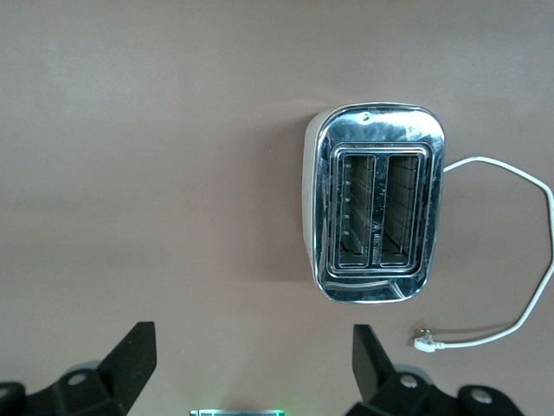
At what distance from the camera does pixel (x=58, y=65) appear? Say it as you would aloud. twenty inches
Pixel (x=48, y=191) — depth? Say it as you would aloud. twenty-two inches
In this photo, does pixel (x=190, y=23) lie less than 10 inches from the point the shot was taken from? no
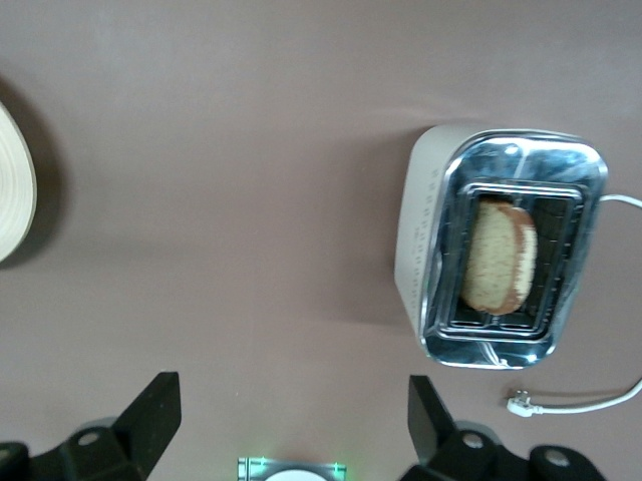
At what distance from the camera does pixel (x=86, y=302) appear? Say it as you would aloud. twenty-three inches
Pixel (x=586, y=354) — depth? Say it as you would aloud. twenty-four inches
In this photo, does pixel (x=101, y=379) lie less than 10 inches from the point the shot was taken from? no
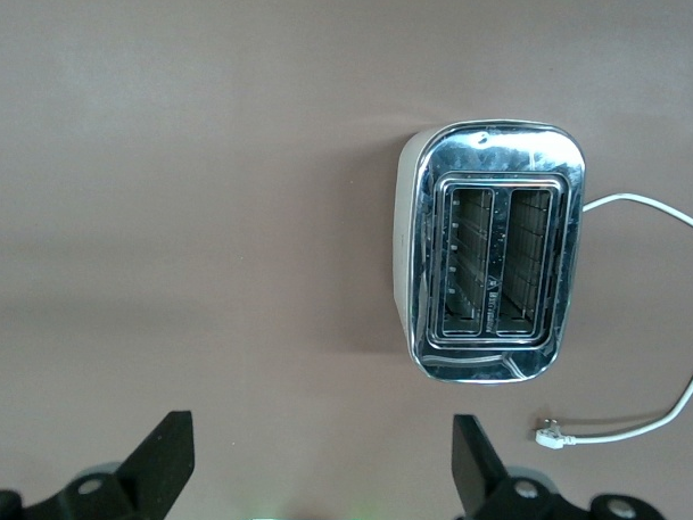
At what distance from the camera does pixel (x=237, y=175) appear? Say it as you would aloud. twenty-two inches
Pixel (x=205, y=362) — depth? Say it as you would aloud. twenty-four inches
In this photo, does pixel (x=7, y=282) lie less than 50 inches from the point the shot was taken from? yes
